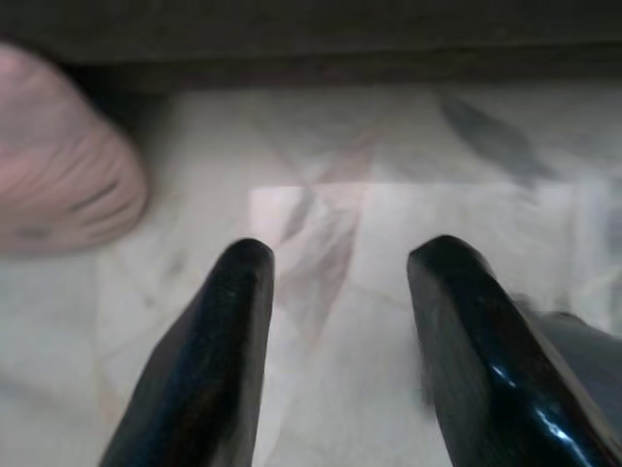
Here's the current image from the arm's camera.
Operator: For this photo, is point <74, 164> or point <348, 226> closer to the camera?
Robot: point <74, 164>
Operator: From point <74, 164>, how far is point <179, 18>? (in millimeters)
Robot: 240 mm
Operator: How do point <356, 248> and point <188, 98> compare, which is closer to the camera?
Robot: point <356, 248>
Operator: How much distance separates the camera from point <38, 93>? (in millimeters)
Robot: 407 mm
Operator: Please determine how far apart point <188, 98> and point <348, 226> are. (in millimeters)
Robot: 414 mm
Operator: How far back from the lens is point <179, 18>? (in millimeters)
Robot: 364 mm
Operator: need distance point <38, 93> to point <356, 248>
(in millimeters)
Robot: 460 mm
